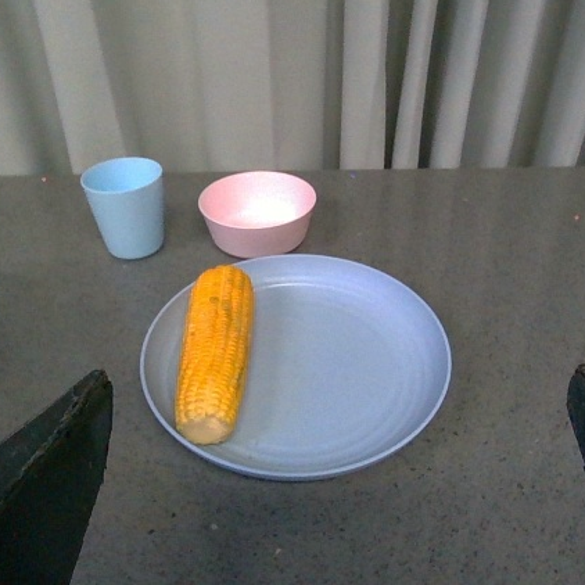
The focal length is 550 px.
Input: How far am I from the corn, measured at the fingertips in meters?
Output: 0.281 meters
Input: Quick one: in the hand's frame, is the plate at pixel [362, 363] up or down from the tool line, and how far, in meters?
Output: Down by 0.210 meters
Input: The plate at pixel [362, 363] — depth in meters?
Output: 0.420 meters
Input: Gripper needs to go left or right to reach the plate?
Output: Right
